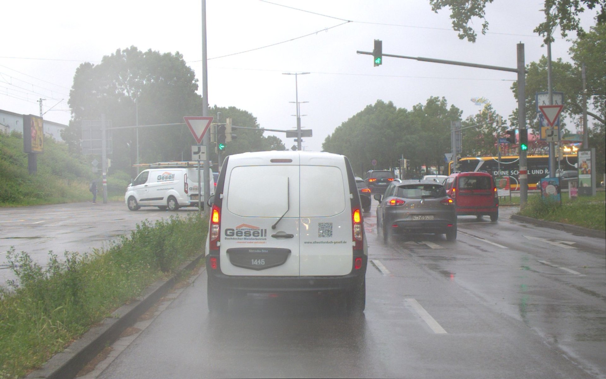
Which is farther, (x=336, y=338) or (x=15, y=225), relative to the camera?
(x=15, y=225)

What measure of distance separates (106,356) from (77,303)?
3.61ft

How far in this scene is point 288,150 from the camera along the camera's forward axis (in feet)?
36.7

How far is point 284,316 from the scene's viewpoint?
1107 cm

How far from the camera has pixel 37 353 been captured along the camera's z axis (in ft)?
26.1

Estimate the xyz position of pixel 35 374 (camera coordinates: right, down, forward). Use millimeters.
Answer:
(-1839, 1298, 7498)

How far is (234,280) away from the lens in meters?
11.1

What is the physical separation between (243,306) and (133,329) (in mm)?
1185

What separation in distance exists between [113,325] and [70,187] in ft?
228

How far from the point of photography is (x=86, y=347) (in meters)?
8.58

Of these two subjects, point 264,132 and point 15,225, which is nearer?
point 264,132

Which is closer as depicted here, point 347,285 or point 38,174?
point 347,285

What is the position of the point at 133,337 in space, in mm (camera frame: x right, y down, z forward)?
(-1575, 1416, 10133)

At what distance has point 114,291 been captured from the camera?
12.1m

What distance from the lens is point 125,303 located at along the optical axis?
11243 mm

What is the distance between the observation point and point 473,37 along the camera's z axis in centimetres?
3082

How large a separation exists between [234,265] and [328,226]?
3.40ft

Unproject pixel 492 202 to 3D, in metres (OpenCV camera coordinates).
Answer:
(6.19, 0.55, 34.96)

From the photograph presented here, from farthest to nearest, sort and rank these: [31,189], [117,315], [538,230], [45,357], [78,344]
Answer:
[31,189]
[538,230]
[117,315]
[78,344]
[45,357]

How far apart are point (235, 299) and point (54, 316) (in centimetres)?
220

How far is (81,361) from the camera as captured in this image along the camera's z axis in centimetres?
812

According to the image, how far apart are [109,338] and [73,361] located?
109 centimetres

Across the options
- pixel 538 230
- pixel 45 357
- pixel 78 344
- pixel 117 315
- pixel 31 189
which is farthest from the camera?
pixel 31 189
